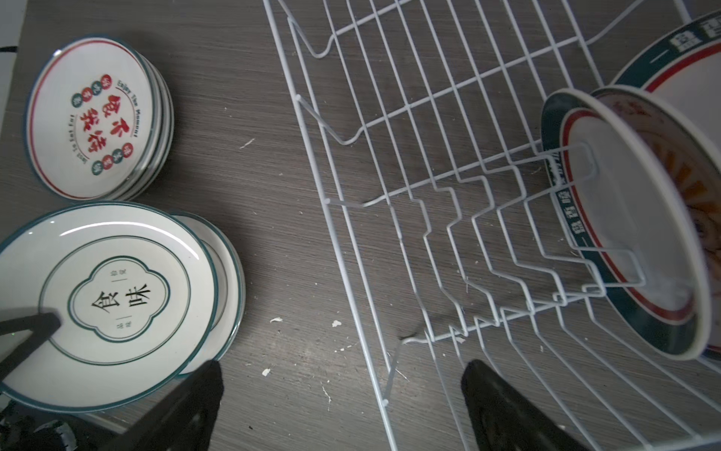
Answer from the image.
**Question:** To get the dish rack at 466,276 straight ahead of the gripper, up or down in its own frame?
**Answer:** Down

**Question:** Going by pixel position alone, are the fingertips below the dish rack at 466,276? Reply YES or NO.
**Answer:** YES

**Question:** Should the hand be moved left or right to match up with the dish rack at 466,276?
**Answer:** Right

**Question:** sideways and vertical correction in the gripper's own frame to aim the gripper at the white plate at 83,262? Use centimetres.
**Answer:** 28.6 cm left; 6.4 cm down

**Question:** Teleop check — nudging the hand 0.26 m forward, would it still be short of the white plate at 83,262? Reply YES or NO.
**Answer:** NO

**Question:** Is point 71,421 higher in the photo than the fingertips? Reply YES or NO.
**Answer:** NO

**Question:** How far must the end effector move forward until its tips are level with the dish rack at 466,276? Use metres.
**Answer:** 0.165 m

